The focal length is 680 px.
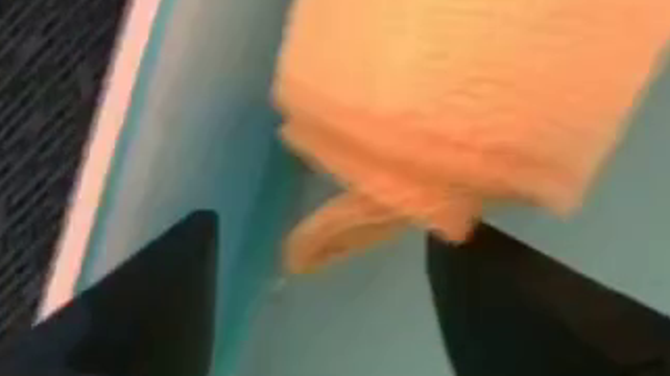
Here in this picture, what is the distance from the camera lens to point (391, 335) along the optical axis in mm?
142

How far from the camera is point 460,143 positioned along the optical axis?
0.292 ft

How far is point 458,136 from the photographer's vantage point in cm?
8.9

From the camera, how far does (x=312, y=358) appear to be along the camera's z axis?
14.6 centimetres

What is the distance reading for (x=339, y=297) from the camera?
0.144 meters

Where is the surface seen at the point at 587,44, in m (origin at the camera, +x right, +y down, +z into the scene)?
(0.033, -0.019, 0.091)

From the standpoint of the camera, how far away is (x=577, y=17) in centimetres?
9.0

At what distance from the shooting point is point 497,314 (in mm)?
84

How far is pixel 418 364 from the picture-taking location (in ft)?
0.464

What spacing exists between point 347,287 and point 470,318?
54mm

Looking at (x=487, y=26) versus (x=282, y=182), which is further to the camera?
(x=282, y=182)

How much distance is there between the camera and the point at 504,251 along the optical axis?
9.0cm

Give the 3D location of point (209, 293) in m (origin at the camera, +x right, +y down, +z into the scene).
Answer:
(-0.017, 0.014, 0.093)

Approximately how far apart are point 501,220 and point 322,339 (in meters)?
0.044

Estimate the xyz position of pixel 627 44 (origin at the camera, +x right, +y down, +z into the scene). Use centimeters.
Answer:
(3.8, -1.9, 9.2)

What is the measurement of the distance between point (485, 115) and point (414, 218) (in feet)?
0.054

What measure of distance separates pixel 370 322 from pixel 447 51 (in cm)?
7.2

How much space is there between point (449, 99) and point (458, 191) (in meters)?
0.012
